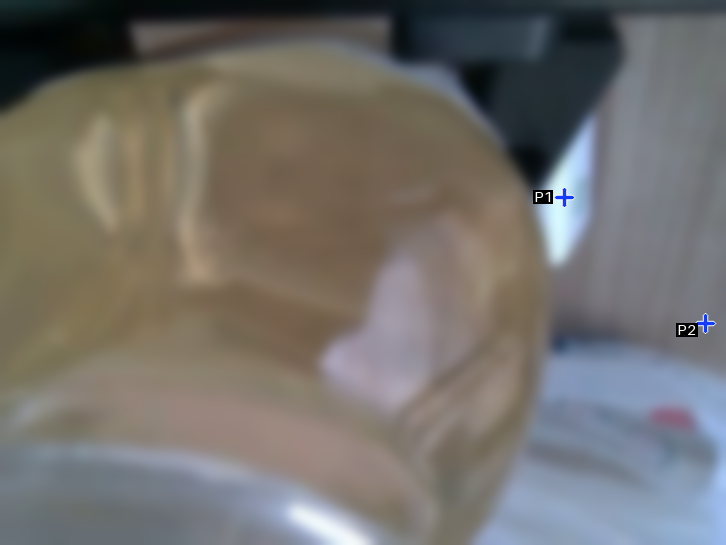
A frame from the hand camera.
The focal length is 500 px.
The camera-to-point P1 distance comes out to 212mm.
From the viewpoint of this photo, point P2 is 261mm away.
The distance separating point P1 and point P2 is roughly 122mm.
